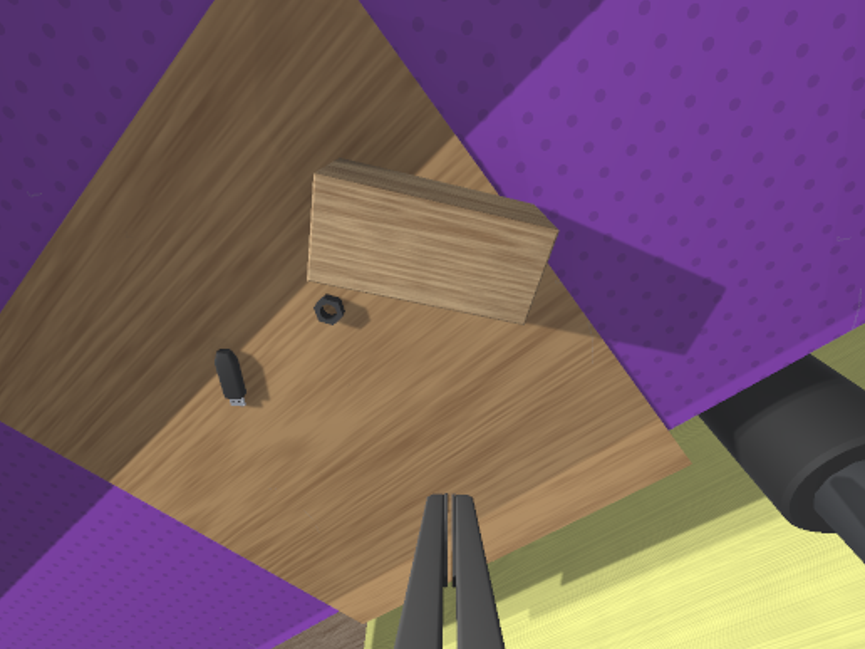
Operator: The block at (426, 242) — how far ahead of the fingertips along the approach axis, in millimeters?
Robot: 80 millimeters.
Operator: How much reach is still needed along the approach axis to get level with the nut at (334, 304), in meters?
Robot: 0.12 meters.
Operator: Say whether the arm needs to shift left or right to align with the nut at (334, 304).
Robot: Left.
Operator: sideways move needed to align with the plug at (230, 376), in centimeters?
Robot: Left 12 centimeters.
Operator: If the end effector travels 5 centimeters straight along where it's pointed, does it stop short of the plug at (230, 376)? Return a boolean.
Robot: True
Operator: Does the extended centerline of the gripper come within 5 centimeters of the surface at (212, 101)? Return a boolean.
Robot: False
